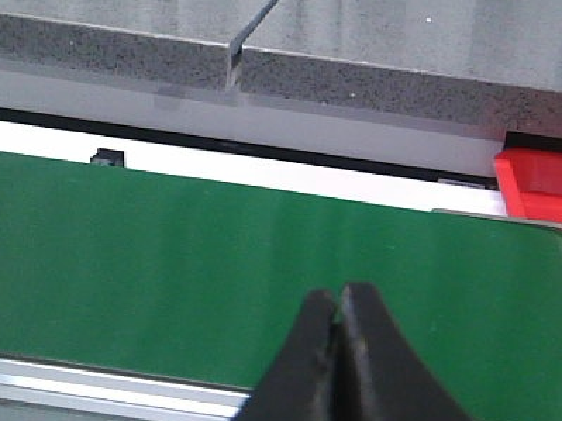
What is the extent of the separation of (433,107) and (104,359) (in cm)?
33.5

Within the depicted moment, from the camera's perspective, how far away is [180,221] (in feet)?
1.161

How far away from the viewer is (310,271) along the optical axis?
32.6 cm

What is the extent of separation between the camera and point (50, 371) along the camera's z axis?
0.269m

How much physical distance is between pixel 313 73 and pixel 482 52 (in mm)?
155

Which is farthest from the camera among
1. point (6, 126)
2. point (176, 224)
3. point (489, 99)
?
point (6, 126)

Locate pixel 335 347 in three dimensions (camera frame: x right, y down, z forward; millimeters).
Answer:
(7, 18, 93)

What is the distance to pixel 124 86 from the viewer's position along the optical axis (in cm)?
56.4

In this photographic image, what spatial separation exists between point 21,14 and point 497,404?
0.451 m

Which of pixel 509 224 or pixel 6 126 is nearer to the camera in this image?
pixel 509 224

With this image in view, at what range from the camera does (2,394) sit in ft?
0.910

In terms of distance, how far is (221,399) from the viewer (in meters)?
0.262

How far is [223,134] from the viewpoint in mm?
579

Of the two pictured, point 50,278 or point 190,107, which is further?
point 190,107

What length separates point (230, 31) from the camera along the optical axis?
0.549 metres

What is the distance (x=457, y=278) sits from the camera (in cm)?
32.9

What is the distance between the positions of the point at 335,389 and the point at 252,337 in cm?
20.1

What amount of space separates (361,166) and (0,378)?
0.358 meters

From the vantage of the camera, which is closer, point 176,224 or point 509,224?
point 176,224

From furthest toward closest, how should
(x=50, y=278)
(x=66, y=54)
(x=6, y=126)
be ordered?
(x=6, y=126), (x=66, y=54), (x=50, y=278)

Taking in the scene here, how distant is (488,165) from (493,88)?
0.244 ft

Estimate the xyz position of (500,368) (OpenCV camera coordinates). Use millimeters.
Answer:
(88, 63, 280)

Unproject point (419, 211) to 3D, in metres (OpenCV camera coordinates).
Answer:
(0.076, 0.001, 0.378)
